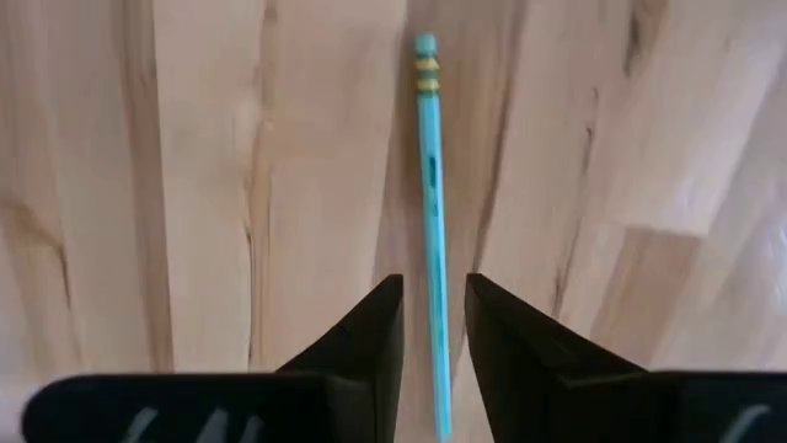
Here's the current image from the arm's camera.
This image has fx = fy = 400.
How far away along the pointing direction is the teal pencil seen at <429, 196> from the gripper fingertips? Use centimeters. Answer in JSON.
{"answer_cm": 5.6}
